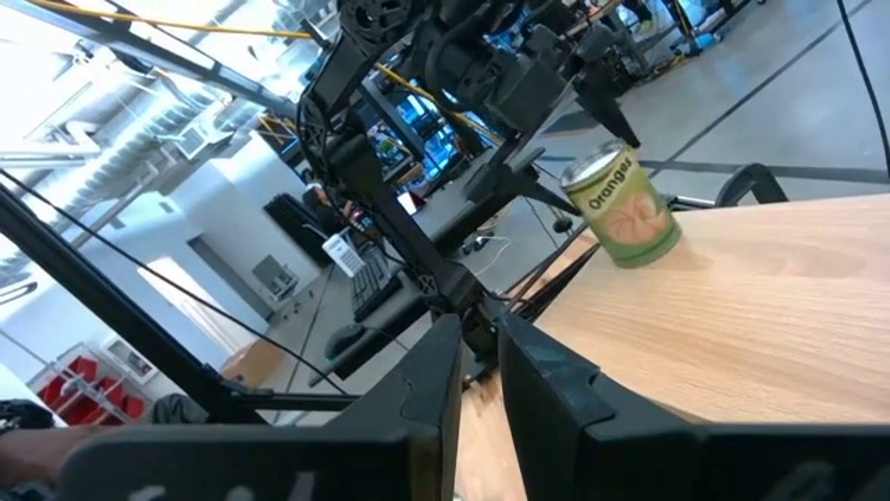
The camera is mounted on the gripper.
The gripper needs to line up with the orange-labelled can at pixel (x=629, y=209); what side-to-side move does that take? Roughly is fine. Say it as you would aloud. sixteen centimetres right
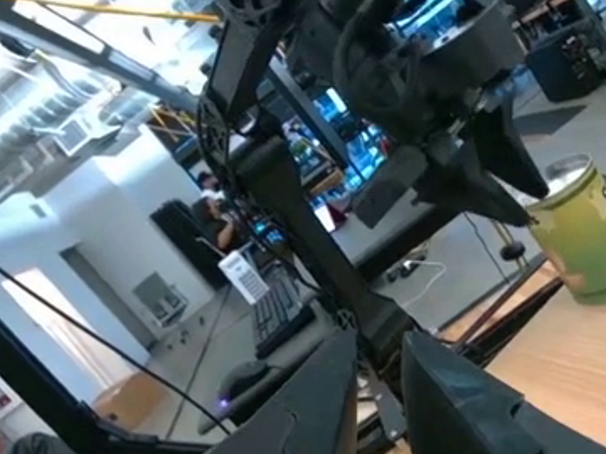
The gripper needs to line up with the yellow-green can at pixel (x=590, y=227); what side-to-side move does that take? Roughly is fine. Say it as you would aloud. eighteen centimetres right
